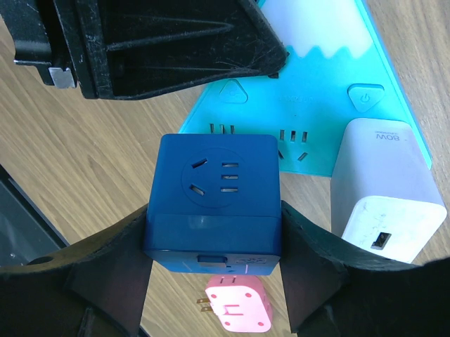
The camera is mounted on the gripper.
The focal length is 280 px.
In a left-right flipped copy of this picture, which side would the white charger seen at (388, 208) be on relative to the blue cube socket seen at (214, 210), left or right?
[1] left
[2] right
1
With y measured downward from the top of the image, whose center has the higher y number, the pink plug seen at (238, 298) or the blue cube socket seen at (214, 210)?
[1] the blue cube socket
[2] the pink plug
2
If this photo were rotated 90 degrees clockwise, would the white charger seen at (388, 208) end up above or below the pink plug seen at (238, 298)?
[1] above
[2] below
2
